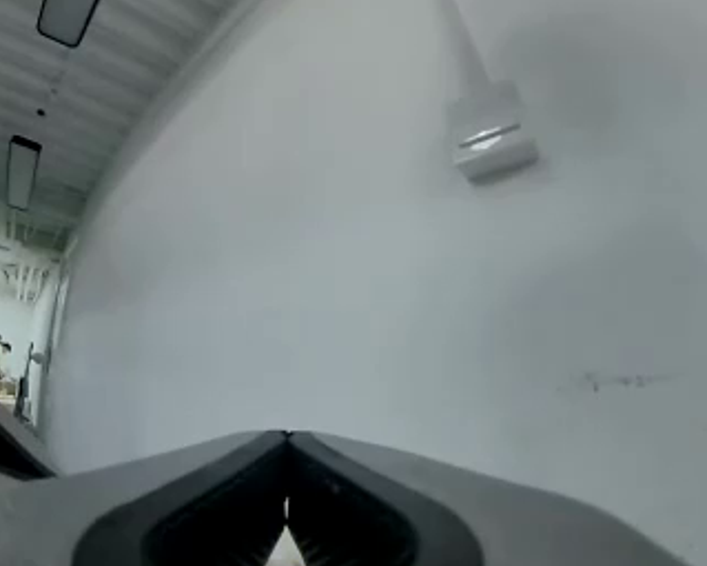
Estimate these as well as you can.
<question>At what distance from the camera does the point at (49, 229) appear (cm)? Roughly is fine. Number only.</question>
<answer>254</answer>
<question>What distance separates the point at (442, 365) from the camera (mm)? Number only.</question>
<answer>349</answer>
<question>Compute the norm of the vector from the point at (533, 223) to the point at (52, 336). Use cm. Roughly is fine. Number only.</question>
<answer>342</answer>
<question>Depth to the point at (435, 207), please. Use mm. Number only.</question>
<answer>390</answer>
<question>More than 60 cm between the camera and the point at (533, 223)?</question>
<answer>No.</answer>
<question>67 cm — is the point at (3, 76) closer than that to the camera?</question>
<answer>No.</answer>
